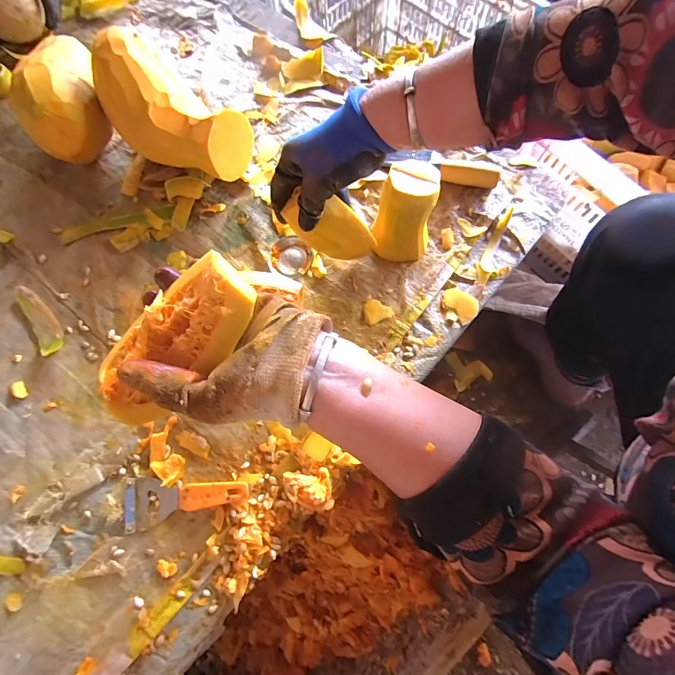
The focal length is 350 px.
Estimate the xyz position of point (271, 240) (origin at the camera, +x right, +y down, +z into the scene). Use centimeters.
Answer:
(-9.5, -14.0, 50.7)

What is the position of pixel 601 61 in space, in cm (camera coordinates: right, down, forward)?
(16.3, -17.1, 21.7)

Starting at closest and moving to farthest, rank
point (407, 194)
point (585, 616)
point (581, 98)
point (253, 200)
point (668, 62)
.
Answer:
point (585, 616), point (668, 62), point (581, 98), point (407, 194), point (253, 200)

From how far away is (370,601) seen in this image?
50.1 cm

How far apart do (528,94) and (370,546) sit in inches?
20.04

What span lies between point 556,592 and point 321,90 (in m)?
0.702

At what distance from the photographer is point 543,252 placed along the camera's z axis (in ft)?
2.525

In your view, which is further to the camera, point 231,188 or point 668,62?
point 231,188

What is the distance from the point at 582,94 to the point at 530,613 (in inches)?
12.76

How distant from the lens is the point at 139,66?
461mm

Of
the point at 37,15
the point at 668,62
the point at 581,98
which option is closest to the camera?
the point at 668,62

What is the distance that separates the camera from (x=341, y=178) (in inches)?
13.33

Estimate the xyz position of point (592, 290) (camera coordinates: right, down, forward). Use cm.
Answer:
(32.6, -6.0, 44.8)

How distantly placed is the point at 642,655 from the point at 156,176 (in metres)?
0.675

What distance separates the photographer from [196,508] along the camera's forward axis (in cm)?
39.1

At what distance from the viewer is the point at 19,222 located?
0.527 metres

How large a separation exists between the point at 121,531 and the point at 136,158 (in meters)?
0.536

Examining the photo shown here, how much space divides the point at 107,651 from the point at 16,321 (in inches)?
16.45

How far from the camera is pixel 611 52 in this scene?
21.2 centimetres

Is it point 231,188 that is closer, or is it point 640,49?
point 640,49

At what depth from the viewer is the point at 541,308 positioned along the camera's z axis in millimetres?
690

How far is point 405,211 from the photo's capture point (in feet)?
1.338

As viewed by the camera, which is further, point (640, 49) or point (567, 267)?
point (567, 267)
